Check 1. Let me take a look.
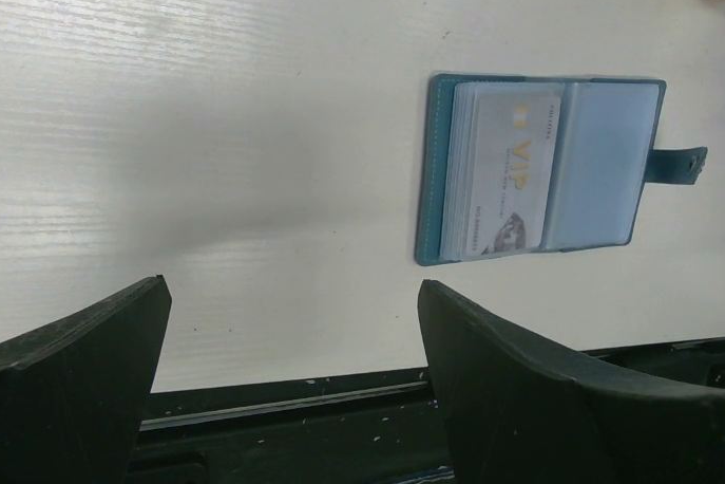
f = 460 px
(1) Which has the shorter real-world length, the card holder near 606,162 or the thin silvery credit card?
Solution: thin silvery credit card
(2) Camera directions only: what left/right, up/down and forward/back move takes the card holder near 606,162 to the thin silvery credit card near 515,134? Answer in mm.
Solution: left 65, up 10 and back 25
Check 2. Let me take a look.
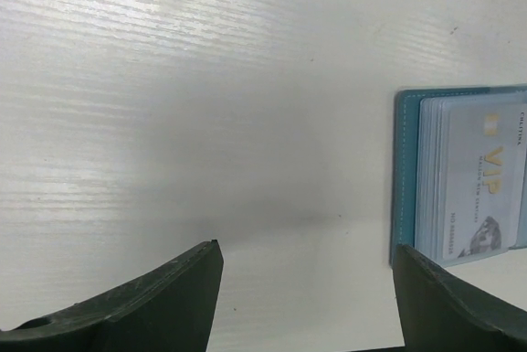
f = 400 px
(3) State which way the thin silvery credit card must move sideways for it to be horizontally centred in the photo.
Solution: left
